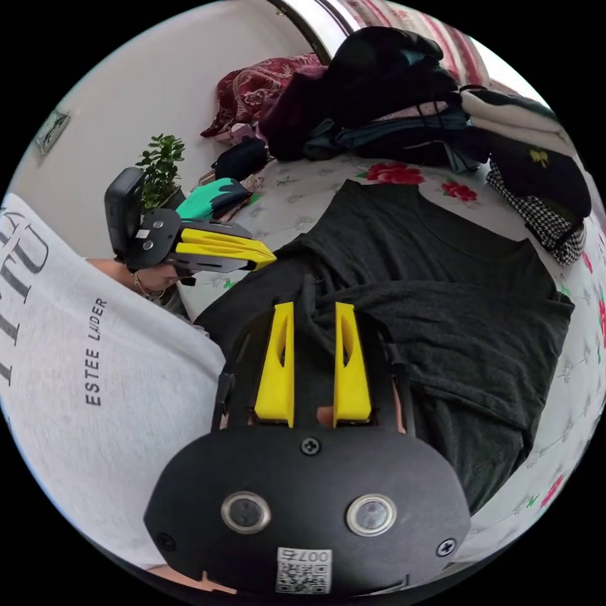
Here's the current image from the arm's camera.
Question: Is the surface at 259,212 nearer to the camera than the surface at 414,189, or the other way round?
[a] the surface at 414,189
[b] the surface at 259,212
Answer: a

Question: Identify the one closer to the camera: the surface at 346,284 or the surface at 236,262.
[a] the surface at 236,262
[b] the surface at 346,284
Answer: a

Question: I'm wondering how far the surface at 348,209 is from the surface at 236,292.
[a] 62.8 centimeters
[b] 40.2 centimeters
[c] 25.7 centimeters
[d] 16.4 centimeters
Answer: c

